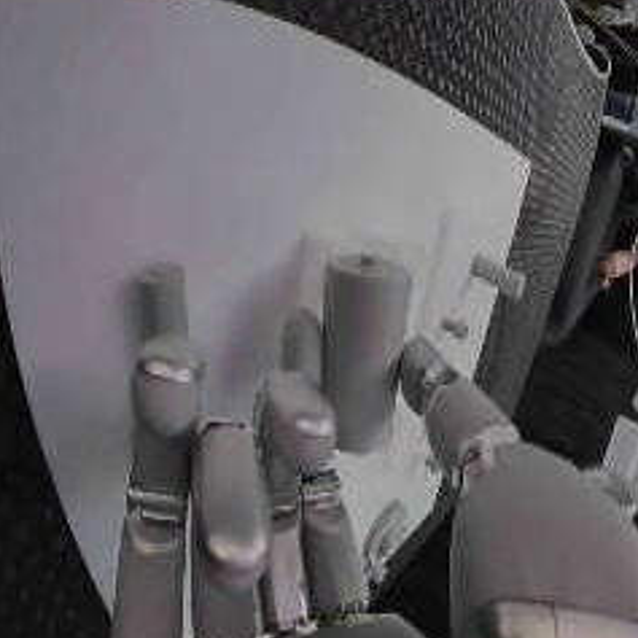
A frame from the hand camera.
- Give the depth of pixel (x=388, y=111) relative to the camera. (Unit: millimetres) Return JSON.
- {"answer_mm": 162}
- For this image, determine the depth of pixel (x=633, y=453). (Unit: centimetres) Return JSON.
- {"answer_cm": 24.2}
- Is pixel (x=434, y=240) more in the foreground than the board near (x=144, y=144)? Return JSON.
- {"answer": false}
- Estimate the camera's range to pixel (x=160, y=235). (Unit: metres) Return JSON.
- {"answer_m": 0.112}
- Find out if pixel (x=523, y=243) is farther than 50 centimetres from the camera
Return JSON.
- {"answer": false}
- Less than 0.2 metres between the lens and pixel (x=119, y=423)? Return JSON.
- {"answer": true}
